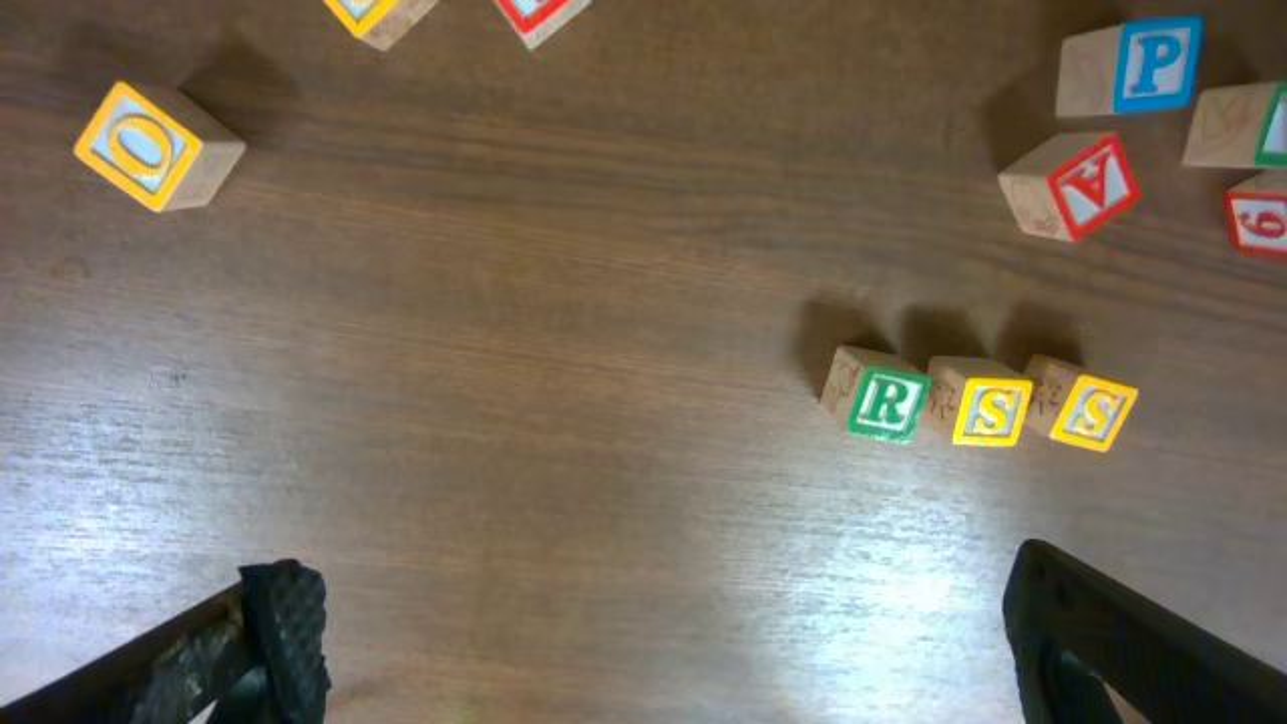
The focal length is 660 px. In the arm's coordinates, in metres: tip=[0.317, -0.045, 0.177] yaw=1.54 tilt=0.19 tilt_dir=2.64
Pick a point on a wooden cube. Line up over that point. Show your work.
Wooden cube: at (153, 141)
Going straight down, the gripper lands at: (602, 317)
Error right in the image: about -0.148 m
Error up in the image: about 0.067 m
Image right, in the arm's axes = (cos(yaw), sin(yaw)) = (cos(1.54), sin(1.54)) = (0.031, 1.000)
Image up, in the arm's axes = (-sin(yaw), cos(yaw)) = (-1.000, 0.031)
Move = error right * image right + error up * image up = -0.148 * (0.031, 1.000) + 0.067 * (-1.000, 0.031) = (-0.072, -0.146) m
Goal = tip + move = (0.317, -0.045) + (-0.072, -0.146) = (0.245, -0.191) m
Distance to move = sqrt((-0.072)^2 + (-0.146)^2) = 0.163 m
Already lined up (within 0.02 m)? 0.163 >= 0.02, so no
